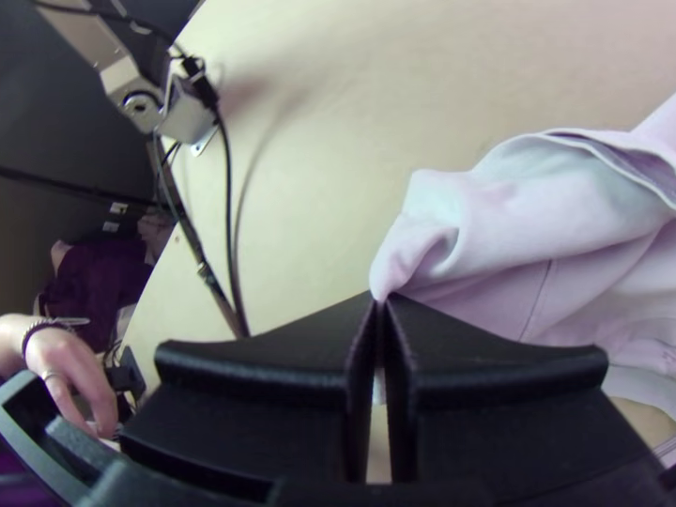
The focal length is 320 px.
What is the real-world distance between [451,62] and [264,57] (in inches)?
8.49

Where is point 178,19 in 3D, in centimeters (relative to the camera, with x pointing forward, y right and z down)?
(98.0, -72.9, -95.1)

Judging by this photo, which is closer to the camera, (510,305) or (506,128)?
(510,305)

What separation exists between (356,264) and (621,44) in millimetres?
276

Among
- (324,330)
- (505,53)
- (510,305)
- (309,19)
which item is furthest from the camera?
(309,19)

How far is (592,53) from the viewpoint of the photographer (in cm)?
14.5

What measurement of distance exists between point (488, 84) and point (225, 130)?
0.276 metres

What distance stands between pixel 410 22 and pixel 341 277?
0.226 meters

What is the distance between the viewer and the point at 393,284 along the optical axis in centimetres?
10.2

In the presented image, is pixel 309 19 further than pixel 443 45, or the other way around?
pixel 309 19

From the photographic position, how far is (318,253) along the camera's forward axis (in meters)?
0.260

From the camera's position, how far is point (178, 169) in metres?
0.379

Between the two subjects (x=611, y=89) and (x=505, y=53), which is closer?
(x=611, y=89)

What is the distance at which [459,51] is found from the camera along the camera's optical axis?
20.0 centimetres

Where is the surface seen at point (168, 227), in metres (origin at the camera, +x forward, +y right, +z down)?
(1.642, -0.962, -0.117)

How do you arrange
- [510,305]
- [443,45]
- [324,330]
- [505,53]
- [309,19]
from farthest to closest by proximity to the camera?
[309,19]
[443,45]
[505,53]
[510,305]
[324,330]

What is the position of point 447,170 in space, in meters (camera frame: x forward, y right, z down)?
(0.207, 0.075, -0.057)

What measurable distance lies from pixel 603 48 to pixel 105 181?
1.897m

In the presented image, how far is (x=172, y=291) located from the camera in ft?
1.236

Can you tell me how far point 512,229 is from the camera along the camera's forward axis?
0.099 m

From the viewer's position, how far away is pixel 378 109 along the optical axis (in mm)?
235

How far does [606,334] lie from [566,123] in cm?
14.0

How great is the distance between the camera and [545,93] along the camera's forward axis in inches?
6.64
